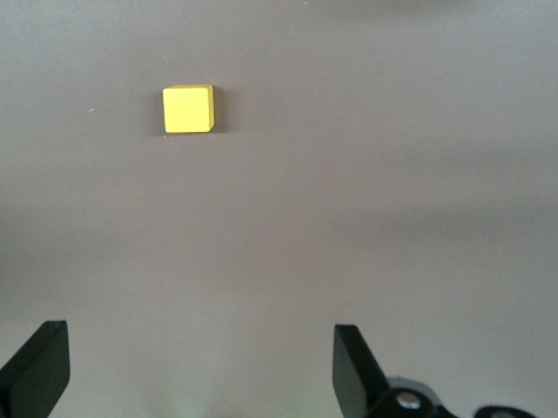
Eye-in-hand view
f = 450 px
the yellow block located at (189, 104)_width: 0.054 metres
